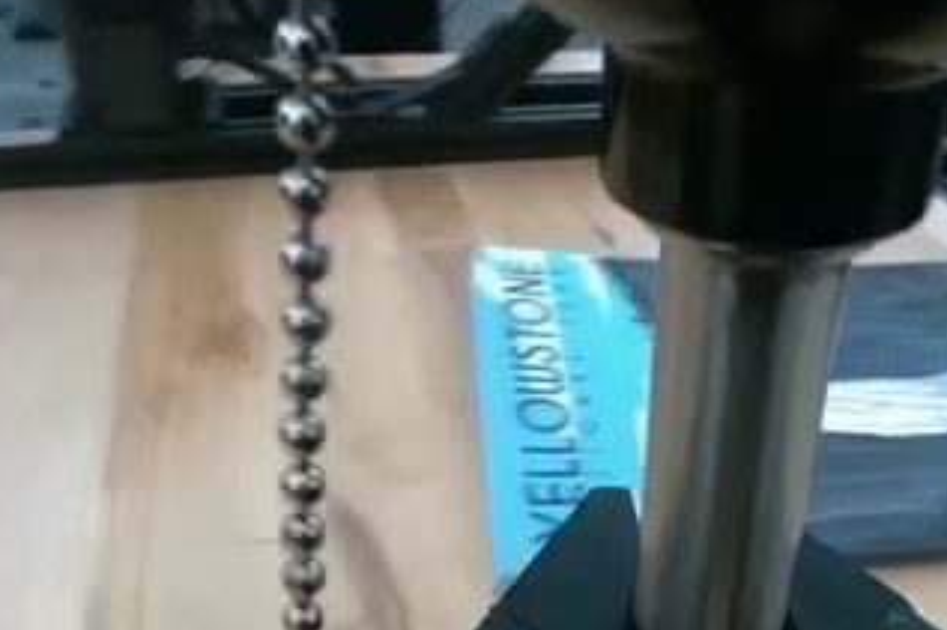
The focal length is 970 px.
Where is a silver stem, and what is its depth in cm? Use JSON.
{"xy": [751, 303], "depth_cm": 6.0}
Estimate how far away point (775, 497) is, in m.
0.066
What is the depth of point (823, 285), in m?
0.061
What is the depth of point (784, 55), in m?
0.051
